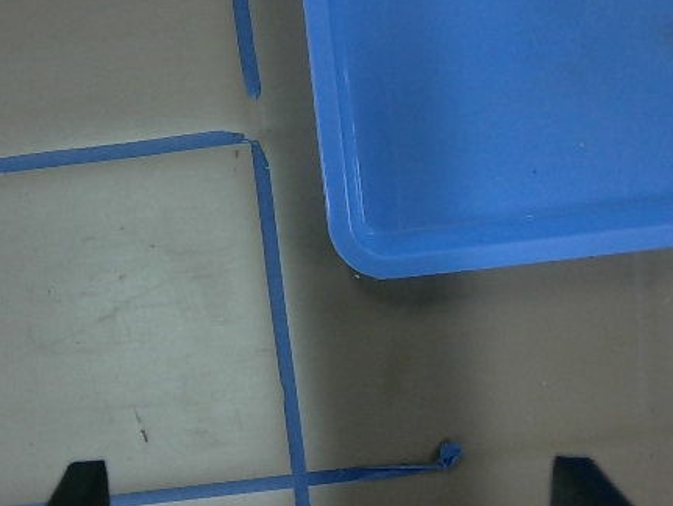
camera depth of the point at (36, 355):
48.3 centimetres
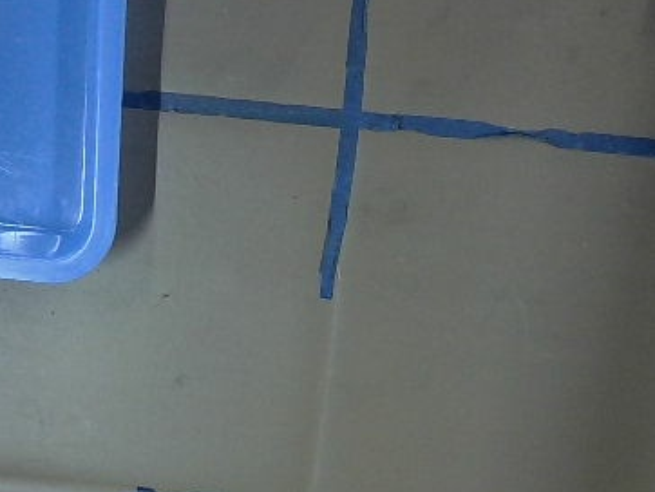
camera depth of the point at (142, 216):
46.8 centimetres
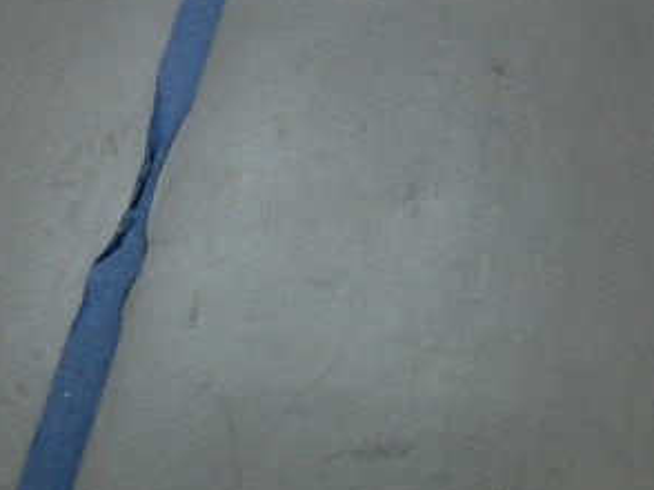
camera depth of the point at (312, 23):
24.1 centimetres
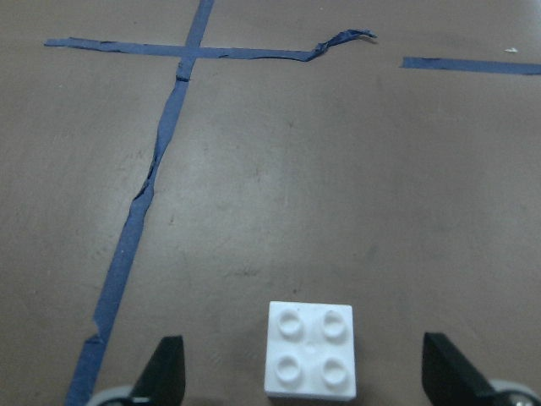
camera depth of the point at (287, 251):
18.3 centimetres
